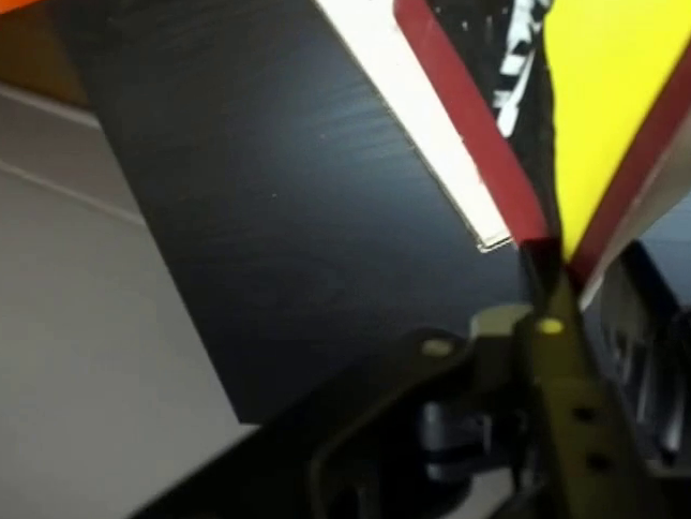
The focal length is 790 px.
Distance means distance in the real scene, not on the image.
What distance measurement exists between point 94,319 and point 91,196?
0.262m

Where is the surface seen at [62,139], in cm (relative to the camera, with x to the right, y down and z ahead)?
(-40.0, -17.2, 116.9)

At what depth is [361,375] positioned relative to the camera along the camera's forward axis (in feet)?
0.376

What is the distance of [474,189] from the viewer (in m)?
0.339

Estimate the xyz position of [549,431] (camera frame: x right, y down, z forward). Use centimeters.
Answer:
(2.4, 2.1, 9.3)

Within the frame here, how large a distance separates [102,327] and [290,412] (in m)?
0.753

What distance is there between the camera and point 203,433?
27.53 inches

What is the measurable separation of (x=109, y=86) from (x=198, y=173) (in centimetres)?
7.4

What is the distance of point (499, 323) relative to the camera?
0.456ft

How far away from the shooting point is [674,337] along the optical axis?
0.400 feet

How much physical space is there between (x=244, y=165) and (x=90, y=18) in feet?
0.400

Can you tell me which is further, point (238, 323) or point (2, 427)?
point (2, 427)

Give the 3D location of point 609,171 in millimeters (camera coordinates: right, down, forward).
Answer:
(48, -16, 139)

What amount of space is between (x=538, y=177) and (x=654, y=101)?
0.128 ft

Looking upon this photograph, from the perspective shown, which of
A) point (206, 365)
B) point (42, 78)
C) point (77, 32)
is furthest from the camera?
point (42, 78)

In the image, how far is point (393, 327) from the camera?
424 mm

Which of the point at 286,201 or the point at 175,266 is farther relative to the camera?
the point at 175,266

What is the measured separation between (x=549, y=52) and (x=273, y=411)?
1.322 ft

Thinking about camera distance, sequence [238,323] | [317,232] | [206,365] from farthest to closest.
[206,365]
[238,323]
[317,232]

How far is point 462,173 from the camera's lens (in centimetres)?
33.7

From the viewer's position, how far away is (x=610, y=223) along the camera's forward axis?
0.139m

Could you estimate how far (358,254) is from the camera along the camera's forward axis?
0.414 meters
